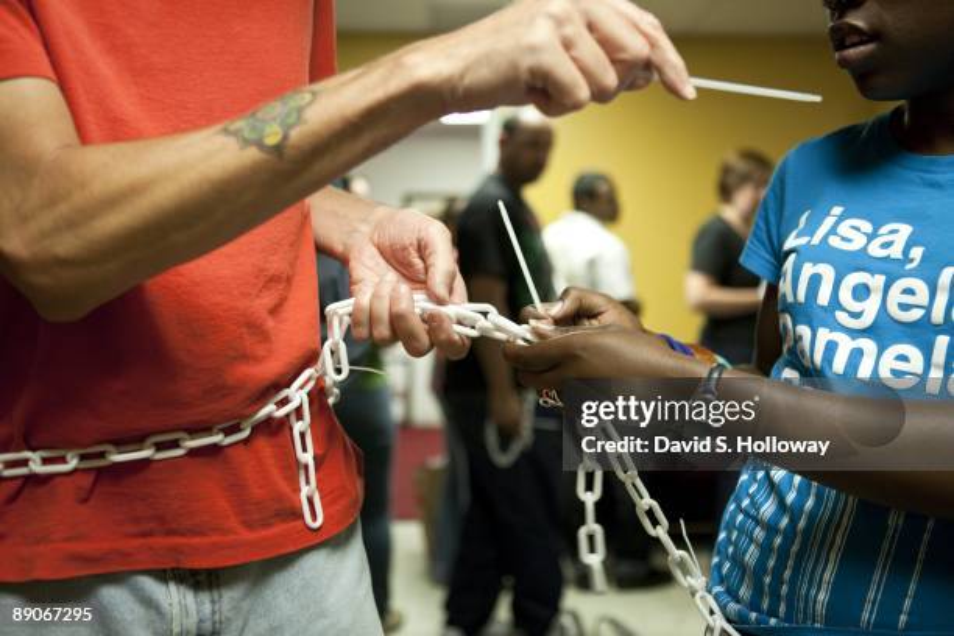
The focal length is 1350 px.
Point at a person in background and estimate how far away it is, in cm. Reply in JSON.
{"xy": [614, 281], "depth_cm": 481.1}
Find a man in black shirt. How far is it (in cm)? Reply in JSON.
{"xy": [724, 256], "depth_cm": 484.0}
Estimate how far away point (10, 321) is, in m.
2.457
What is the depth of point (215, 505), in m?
2.481
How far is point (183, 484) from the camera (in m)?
2.475
